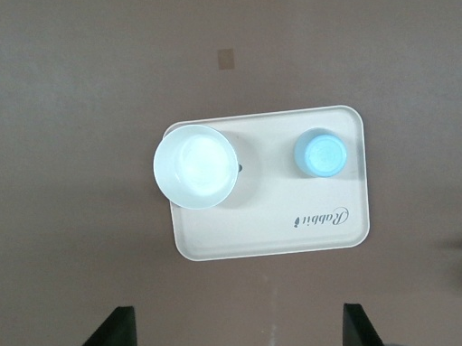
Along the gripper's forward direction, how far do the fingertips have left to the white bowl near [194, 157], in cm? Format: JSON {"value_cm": 36.9}
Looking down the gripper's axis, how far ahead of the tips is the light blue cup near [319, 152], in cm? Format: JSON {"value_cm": 29.8}
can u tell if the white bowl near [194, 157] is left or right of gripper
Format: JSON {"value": "left"}
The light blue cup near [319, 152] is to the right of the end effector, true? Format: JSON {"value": true}
